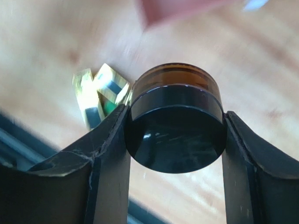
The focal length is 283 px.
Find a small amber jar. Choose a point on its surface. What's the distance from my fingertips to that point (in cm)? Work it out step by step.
Where the fingertips would meet: at (179, 117), depth ≈ 14.9 cm
Small amber jar: at (175, 140), depth ≈ 12.6 cm
Forward = object depth - fingertip depth = 12.6 - 14.9 = -2.3 cm
Right of the fingertips ≈ -0.2 cm
Down from the fingertips ≈ 0.7 cm
Total distance = √(forward² + right² + down²) = √((-2.3)² + (-0.2)² + 0.7²) = 2.4 cm
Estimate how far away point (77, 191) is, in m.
0.061
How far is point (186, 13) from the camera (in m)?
0.341
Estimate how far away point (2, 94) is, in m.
0.364
